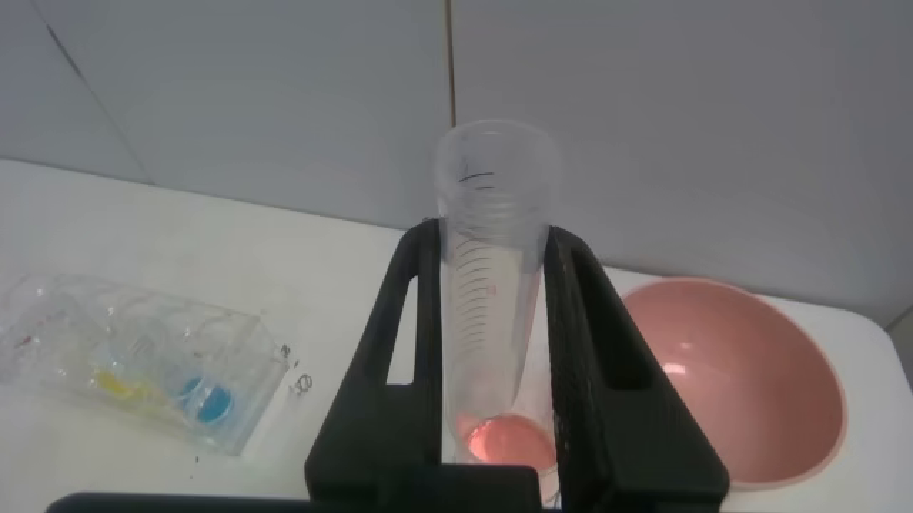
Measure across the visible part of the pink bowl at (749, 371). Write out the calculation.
Real size ~ 14.2 cm
Opposite edges: (694, 279), (811, 475)
Apparent size = sqrt((811 - 694)**2 + (475 - 279)**2) = 228 px
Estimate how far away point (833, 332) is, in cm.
39.6
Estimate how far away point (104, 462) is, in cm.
35.1
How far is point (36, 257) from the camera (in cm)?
50.5
